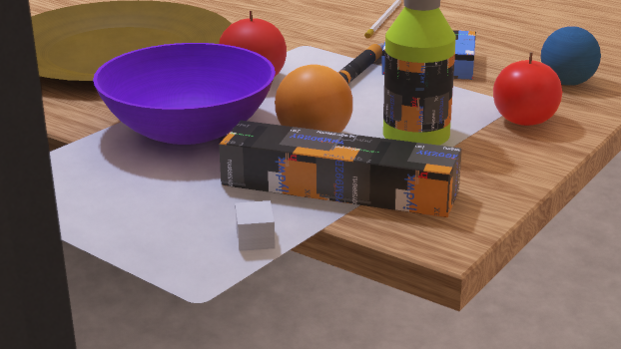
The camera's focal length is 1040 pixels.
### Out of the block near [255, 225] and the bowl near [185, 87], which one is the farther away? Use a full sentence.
Of the two, the block near [255, 225] and the bowl near [185, 87], the farther is the bowl.

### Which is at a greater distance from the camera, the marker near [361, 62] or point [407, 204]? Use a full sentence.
Ranking the marker near [361, 62] and point [407, 204] by depth, the farther comes out as the marker near [361, 62].

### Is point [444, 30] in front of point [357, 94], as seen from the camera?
Yes

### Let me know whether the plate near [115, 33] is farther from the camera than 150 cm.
No

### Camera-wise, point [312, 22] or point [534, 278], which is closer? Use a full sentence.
Looking at point [312, 22] and point [534, 278], what sits nearer the lens is point [312, 22].

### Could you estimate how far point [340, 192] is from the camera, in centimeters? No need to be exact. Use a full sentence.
Along the camera's viewing axis, point [340, 192] is 79 cm out.

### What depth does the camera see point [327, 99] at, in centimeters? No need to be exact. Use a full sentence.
Relative to the camera, point [327, 99] sits at a depth of 85 cm.

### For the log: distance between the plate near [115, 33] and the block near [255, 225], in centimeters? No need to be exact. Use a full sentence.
Measured in 3D, the distance from the plate near [115, 33] to the block near [255, 225] is 48 cm.

